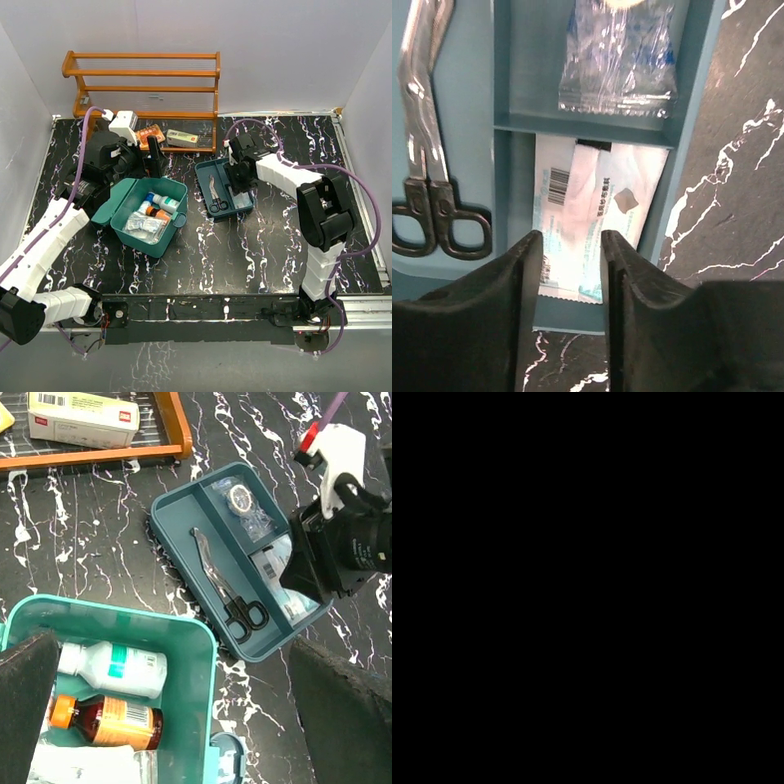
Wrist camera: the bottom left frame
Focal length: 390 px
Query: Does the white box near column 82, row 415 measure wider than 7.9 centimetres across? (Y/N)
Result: N
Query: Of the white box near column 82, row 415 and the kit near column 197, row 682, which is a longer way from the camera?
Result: white box
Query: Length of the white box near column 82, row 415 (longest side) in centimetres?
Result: 11.1
